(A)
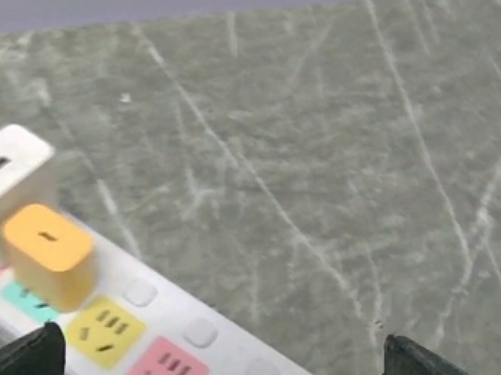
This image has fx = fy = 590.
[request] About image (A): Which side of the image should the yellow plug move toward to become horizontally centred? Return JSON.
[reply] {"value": "right"}
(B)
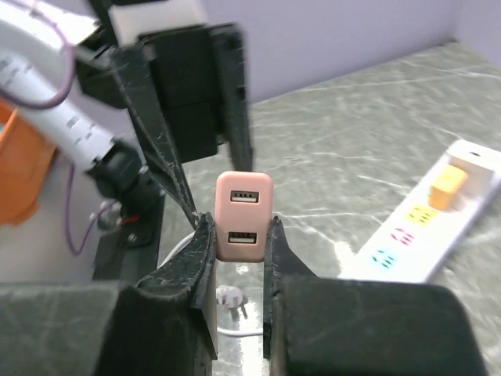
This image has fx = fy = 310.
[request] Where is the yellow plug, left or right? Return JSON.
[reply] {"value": "right"}
